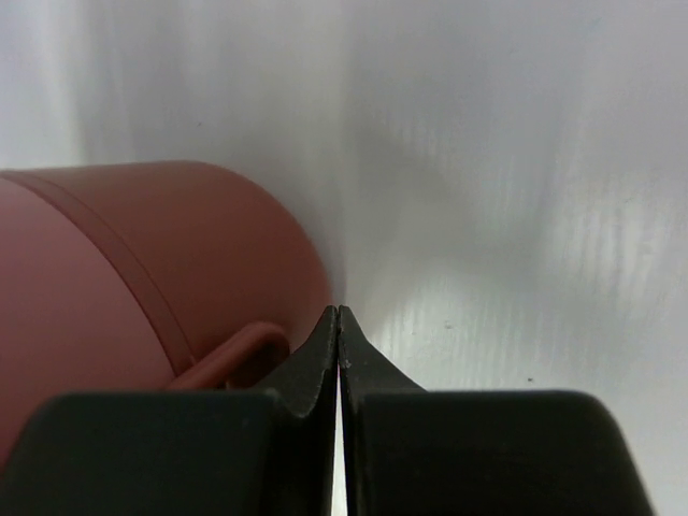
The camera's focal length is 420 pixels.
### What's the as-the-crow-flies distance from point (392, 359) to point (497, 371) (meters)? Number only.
0.045

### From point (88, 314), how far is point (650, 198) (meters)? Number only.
0.163

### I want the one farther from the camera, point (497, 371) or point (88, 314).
point (497, 371)

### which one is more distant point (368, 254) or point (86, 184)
point (368, 254)

